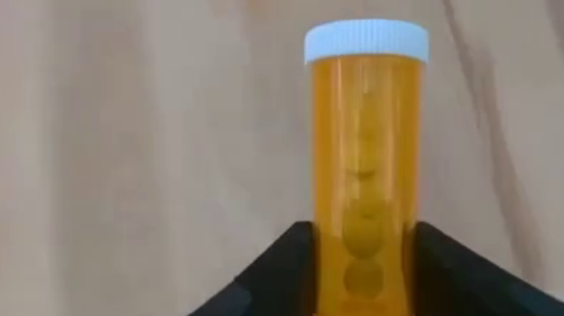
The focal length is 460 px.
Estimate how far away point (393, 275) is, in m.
0.093
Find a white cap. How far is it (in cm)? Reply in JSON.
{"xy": [366, 41], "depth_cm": 8.9}
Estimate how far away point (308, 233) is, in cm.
9.9
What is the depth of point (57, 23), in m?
0.210
